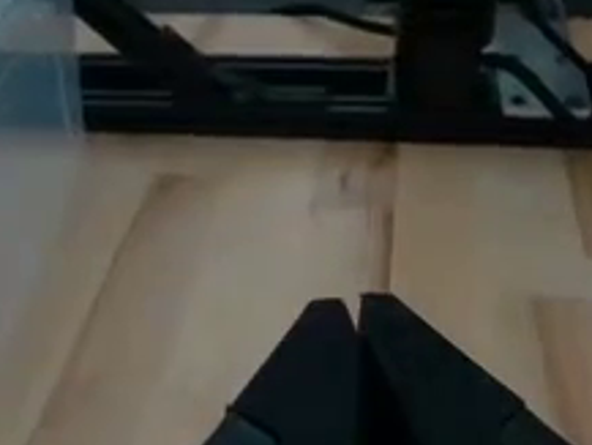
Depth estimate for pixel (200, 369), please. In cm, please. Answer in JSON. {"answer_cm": 38.4}
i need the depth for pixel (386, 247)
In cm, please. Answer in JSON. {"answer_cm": 44.9}
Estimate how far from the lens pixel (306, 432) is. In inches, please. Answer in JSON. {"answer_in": 2.8}
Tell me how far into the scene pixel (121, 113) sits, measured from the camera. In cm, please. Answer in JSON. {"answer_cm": 54.5}
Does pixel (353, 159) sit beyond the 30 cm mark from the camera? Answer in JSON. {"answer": true}
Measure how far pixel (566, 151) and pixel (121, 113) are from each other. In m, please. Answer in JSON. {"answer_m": 0.266}
